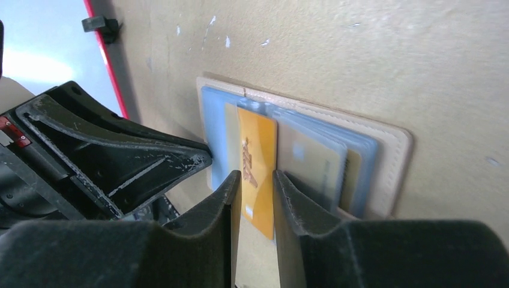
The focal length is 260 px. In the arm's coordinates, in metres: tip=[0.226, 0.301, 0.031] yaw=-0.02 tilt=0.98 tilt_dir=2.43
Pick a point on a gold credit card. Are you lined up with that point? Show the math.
Gold credit card: at (259, 126)
Going straight down, the gripper lands at: (275, 167)
Gap right in the image: about -0.013 m
Gap up in the image: about 0.024 m
Image right, in the arm's axes = (cos(yaw), sin(yaw)) = (cos(-0.02), sin(-0.02)) = (1.000, -0.020)
Image up, in the arm's axes = (-sin(yaw), cos(yaw)) = (0.020, 1.000)
Move = gap right * image right + gap up * image up = -0.013 * (1.000, -0.020) + 0.024 * (0.020, 1.000) = (-0.013, 0.024) m
Target = tip + move = (0.226, 0.301) + (-0.013, 0.024) = (0.213, 0.325) m
Length of the move = sqrt((-0.013)^2 + 0.024^2) = 0.027 m
Lined up (within 0.02 m)? 0.027 >= 0.02, so no
